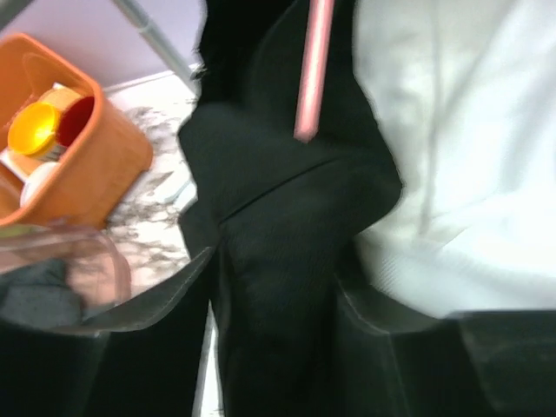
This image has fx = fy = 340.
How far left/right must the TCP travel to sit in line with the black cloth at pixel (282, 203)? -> Around 0.007 m to the right.
